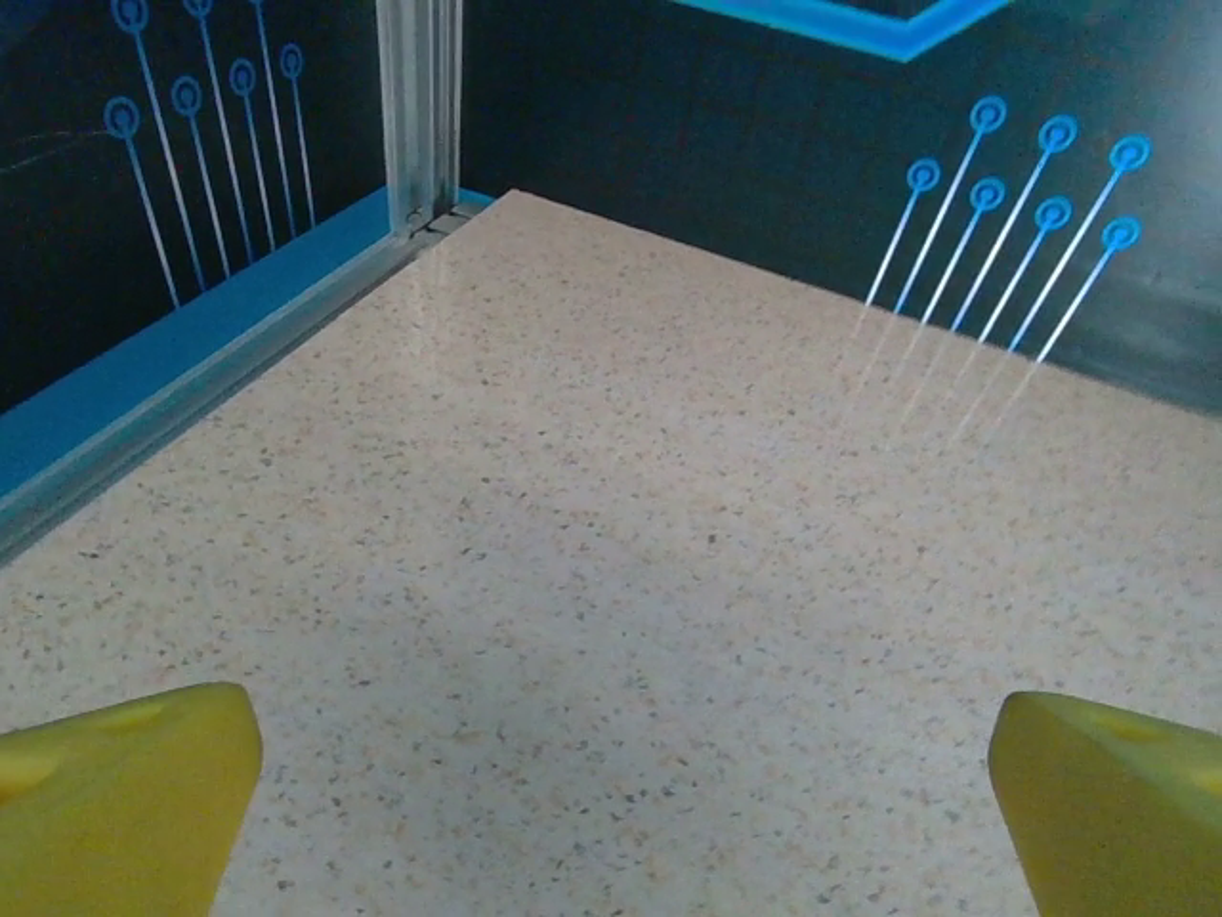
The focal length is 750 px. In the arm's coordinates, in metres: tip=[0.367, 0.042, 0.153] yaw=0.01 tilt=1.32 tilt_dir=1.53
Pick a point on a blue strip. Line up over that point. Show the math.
Blue strip: pixel (172, 373)
Where the gripper would land: below the picture
Offset right in the picture ≈ -0.199 m
Offset up in the picture ≈ 0.254 m
Picture right, in the arm's axes = (cos(yaw), sin(yaw)) = (cos(0.01), sin(0.01)) = (1.000, 0.010)
Picture up, in the arm's axes = (-sin(yaw), cos(yaw)) = (-0.010, 1.000)
Move = offset right × picture right + offset up × picture up = -0.199 × (1.000, 0.010) + 0.254 × (-0.010, 1.000) = (-0.202, 0.252) m
Goal = tip + move = (0.367, 0.042) + (-0.202, 0.252) = (0.165, 0.294) m
Length of the move = √((-0.202)² + 0.252²) = 0.323 m
Lined up to begin with (within 0.02 m)? 0.323 ≥ 0.02, so no
